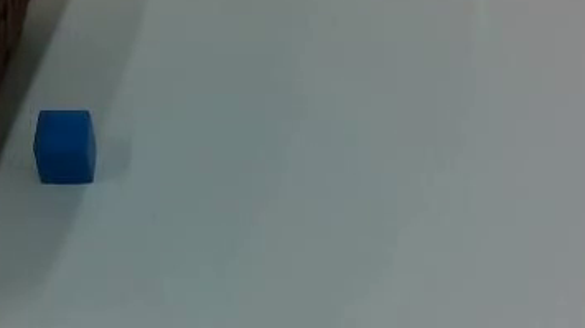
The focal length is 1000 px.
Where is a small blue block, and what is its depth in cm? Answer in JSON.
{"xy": [63, 145], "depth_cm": 52.7}
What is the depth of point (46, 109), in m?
0.542
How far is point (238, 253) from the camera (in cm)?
51.2
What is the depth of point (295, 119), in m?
0.576
